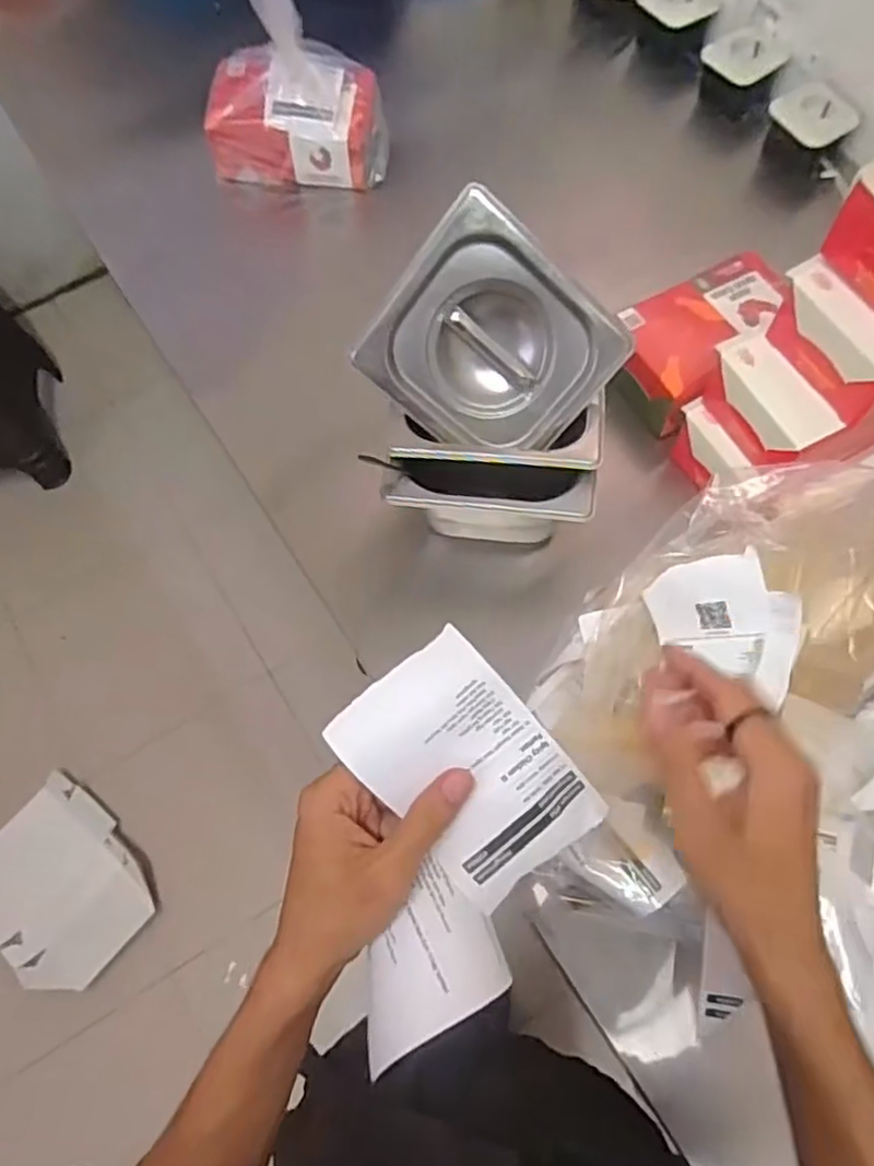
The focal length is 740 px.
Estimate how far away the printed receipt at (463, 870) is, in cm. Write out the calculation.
Edges: (370, 999), (607, 807)
Real size ≈ 13.9 cm
Apparent size = √((607 − 370)² + (999 − 807)²) = 305 px
Depth = focal length × real size ÷ apparent size = 740 × 13.9 ÷ 305 = 33.7 cm
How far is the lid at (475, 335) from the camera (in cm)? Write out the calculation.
Edges: (410, 262), (578, 419)
Real size ≈ 19.0 cm
Apparent size = √((578 − 410)² + (419 − 262)²) = 230 px
Depth = focal length × real size ÷ apparent size = 740 × 19.0 ÷ 230 = 61.1 cm
